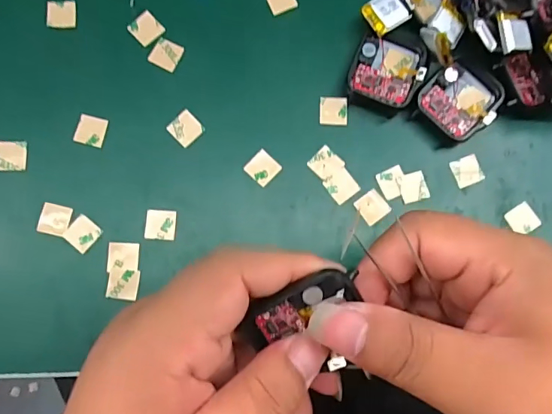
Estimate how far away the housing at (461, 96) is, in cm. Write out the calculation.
Opposite edges: (486, 71), (436, 125)
True size ≈ 4.1 cm
Apparent size = √((486 - 436)² + (125 - 71)²) = 74 px
Focal length ≈ 450 px
Depth = focal length · true size / apparent size = 450 · 4.1 / 74 = 24.9 cm
